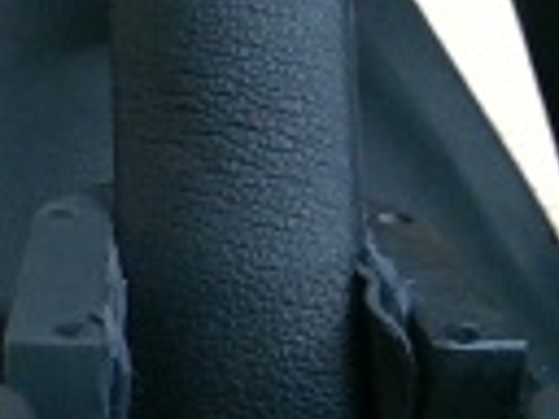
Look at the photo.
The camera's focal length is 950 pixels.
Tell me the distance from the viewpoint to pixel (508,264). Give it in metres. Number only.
0.147
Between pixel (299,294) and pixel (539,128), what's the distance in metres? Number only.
0.137
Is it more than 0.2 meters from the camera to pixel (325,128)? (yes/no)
No.
